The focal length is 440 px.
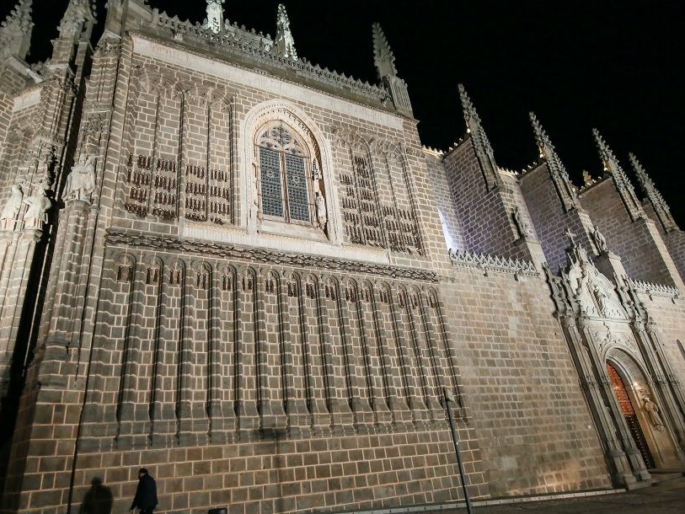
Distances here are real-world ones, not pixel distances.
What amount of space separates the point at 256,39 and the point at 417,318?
20.4 metres

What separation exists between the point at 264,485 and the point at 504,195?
1572 cm

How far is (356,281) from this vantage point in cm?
1353

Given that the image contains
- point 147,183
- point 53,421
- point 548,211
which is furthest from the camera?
point 548,211

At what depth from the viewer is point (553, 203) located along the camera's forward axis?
945 inches

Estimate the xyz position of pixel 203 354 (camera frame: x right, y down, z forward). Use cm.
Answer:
(-336, 232, 1033)

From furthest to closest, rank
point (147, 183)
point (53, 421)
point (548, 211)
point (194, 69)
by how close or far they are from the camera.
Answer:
point (548, 211)
point (194, 69)
point (147, 183)
point (53, 421)

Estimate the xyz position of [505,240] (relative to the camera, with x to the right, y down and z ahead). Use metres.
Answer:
(6.98, -0.75, 19.55)

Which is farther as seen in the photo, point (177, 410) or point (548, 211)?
point (548, 211)

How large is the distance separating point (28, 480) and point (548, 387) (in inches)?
591

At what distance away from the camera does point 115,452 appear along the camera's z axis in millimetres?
8547

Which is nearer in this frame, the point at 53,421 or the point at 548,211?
the point at 53,421

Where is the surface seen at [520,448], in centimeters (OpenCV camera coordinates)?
(538, 585, 1410)

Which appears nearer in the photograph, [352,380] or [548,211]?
[352,380]

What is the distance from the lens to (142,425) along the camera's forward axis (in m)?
8.99

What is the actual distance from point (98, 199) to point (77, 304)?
2.73 meters

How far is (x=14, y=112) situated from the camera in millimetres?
13686

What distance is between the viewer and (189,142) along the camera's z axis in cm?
1287

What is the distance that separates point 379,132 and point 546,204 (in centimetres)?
1179

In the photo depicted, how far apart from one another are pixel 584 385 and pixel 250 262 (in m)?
12.8

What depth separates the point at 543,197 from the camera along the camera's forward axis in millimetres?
24592

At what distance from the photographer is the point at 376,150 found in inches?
669

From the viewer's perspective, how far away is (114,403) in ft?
29.4
